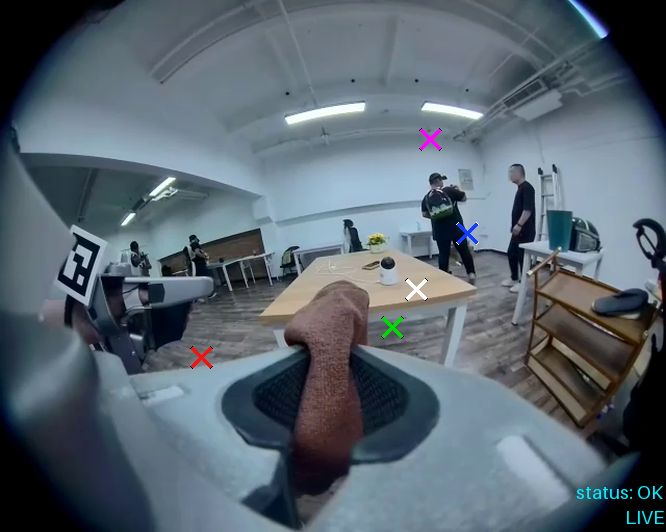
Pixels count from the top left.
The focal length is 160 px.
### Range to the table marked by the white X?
The depth is 1.8 ft.

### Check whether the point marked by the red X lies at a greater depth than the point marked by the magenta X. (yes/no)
no

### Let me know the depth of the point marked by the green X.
Estimated at 4.8 ft.

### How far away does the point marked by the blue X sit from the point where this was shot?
That's 10.8 ft.

